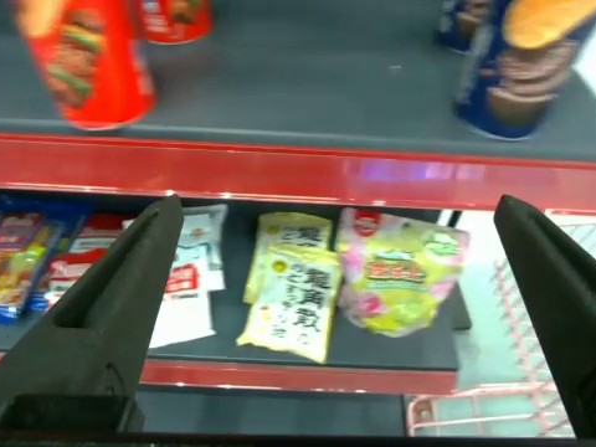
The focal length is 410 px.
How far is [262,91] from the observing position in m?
0.332

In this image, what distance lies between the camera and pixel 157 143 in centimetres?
28.9

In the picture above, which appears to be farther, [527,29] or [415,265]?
[415,265]

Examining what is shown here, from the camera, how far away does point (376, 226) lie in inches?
21.82

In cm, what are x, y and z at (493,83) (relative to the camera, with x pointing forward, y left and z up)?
(28.1, -13.5, 9.7)

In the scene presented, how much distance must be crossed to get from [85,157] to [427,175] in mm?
246

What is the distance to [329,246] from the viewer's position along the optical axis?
2.439 ft

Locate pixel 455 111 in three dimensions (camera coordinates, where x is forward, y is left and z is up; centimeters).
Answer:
(32.1, -12.4, 8.9)

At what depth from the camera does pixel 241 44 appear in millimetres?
390

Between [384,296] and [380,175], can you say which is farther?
[384,296]

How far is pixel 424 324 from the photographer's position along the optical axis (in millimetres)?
644

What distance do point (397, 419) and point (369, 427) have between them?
0.227 feet

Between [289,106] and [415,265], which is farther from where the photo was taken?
[415,265]

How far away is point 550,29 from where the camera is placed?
23.9 cm

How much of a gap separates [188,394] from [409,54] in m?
0.885

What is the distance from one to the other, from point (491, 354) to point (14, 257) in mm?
1123

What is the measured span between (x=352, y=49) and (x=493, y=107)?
15.9cm

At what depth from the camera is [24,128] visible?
0.291 m

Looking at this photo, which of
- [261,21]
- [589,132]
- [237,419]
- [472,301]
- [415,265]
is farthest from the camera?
[472,301]

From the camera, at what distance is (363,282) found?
588 mm

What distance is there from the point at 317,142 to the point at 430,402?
0.867 metres

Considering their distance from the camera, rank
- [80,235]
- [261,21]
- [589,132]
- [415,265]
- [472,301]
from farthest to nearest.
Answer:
[472,301] > [80,235] > [415,265] > [261,21] > [589,132]

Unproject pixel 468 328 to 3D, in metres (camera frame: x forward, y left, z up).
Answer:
(1.149, -0.483, -0.298)
